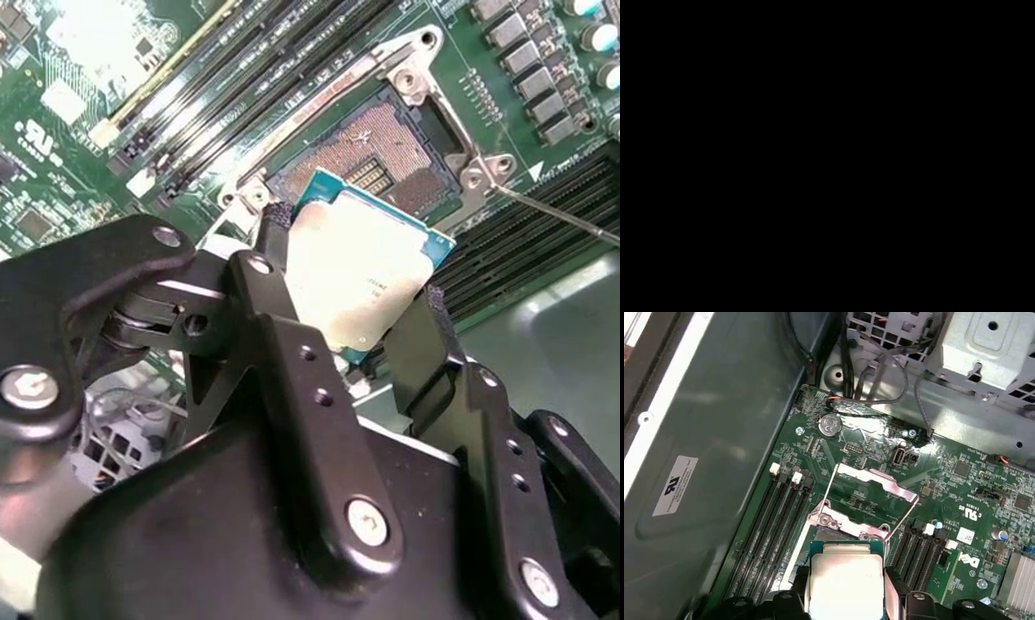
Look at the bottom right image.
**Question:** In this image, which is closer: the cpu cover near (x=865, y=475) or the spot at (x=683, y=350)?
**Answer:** The closer one is the spot at (x=683, y=350).

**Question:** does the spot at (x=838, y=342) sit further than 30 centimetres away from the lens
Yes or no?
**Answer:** No

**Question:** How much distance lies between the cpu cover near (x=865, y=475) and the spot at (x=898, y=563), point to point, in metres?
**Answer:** My estimate is 0.079 metres.

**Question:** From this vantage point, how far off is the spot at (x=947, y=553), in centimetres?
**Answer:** That's 21.6 centimetres.

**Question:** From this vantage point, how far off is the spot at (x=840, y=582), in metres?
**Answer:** I'd estimate 0.146 metres.

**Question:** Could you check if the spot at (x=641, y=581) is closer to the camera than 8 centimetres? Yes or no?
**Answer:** No

